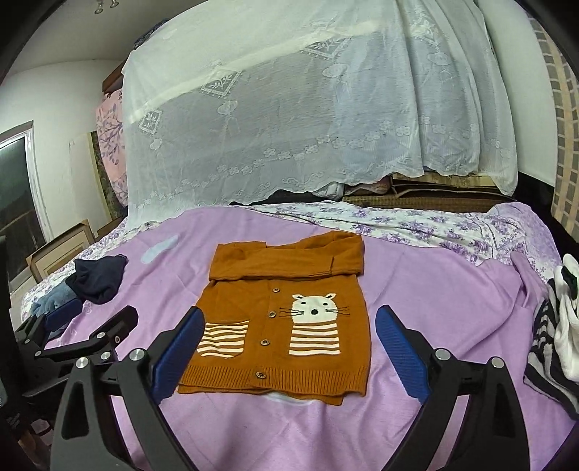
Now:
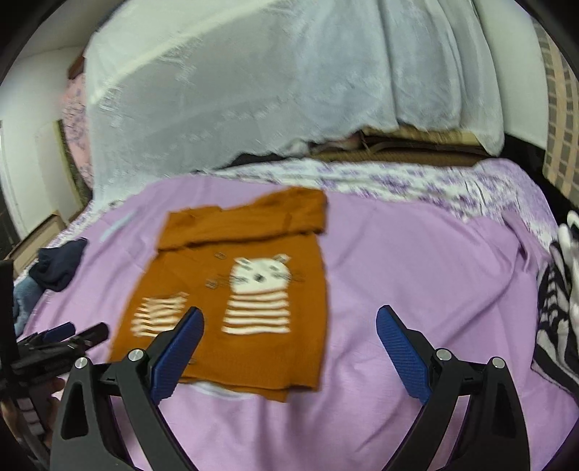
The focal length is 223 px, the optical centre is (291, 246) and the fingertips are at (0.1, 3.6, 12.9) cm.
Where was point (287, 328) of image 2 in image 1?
[339, 351]
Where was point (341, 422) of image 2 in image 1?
[380, 418]
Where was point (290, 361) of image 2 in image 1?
[343, 375]
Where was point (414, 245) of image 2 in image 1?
[434, 287]
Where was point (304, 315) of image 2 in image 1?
[351, 341]
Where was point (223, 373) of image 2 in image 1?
[290, 385]
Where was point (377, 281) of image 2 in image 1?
[405, 316]
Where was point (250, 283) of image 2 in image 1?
[306, 315]
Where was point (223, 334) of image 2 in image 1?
[287, 356]
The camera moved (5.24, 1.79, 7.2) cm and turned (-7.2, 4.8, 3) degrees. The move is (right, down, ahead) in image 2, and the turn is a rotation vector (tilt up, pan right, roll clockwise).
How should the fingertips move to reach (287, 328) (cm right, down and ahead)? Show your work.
Same point in image 1: (339, 351)
Lens distortion: too large to triangulate
Estimated depth ≈ 22.3 cm
Right of the camera ≈ -0.4 cm
Down from the camera ≈ 8.6 cm
Offset = (right, down, depth) − fingertips = (-0.4, 8.6, 22.3) − (0.1, 3.6, 12.9) = (-0.5, 5.0, 9.4) cm
Between the fingers? no
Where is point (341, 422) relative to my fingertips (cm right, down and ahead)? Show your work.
Same point in image 1: (380, 418)
Lens distortion: too large to triangulate
Estimated depth ≈ 13.9 cm
Right of the camera ≈ 4.1 cm
Down from the camera ≈ 14.7 cm
Offset = (right, down, depth) − fingertips = (4.1, 14.7, 13.9) − (0.1, 3.6, 12.9) = (4.0, 11.1, 1.0) cm
Between the fingers? no
